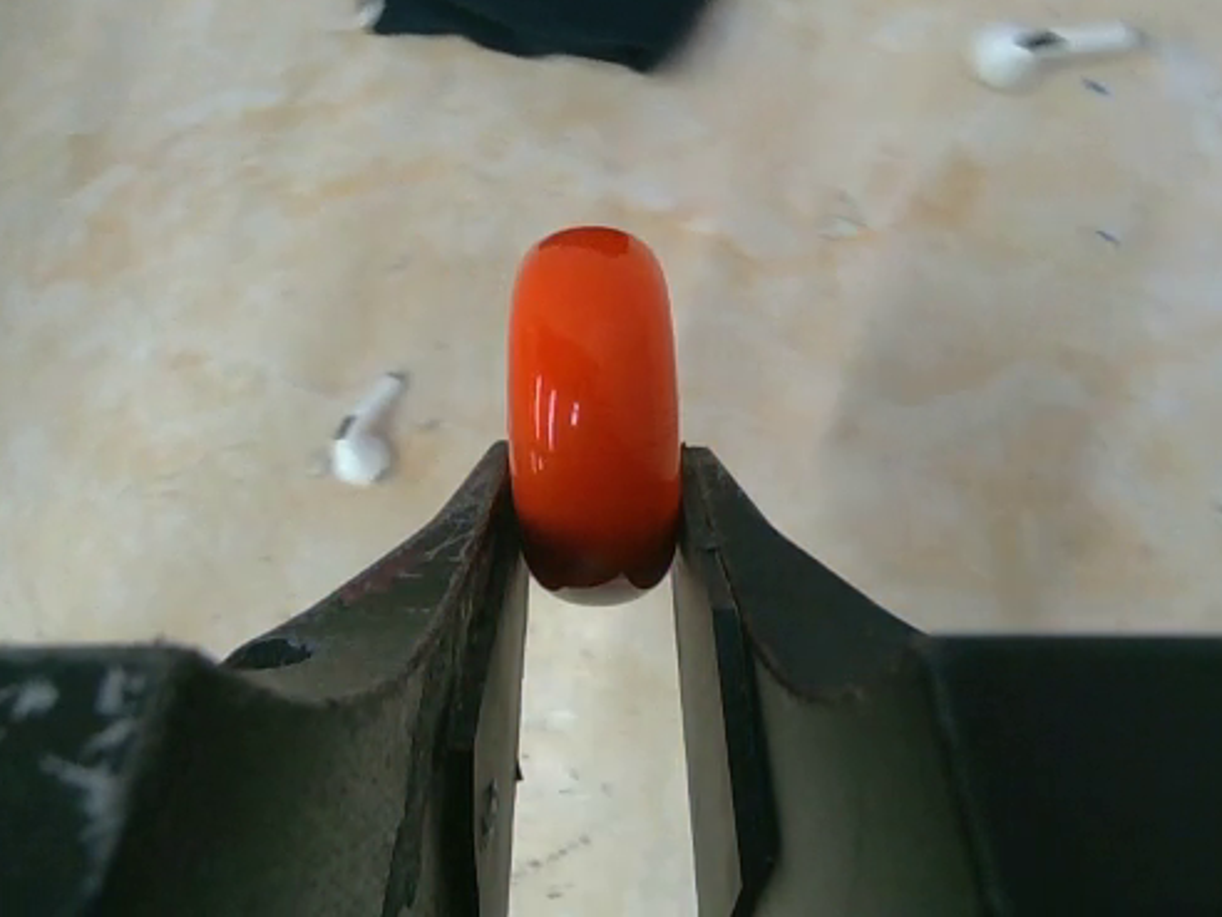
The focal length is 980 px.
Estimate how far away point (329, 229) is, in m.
0.32
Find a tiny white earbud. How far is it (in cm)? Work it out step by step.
Position in the image: (1012, 58)
Edges: (967, 59), (1106, 56)
Span in the image = sqrt((1106 - 967)**2 + (59 - 56)**2) = 139 px
Actual span ~ 3.0 cm
Distance = focal length * actual span / span in the image = 980 * 3.0 / 139 = 21.2 cm
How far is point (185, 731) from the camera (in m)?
0.04
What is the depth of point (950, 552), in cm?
20.5
